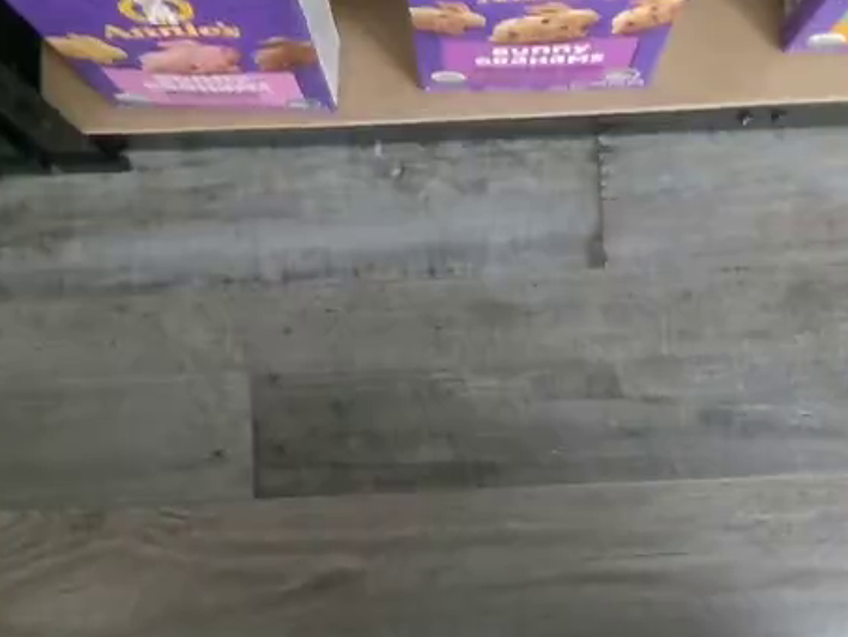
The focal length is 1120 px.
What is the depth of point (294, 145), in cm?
77.2
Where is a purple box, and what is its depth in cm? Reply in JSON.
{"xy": [513, 12], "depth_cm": 57.0}
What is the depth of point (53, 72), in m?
0.706
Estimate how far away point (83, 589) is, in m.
0.756
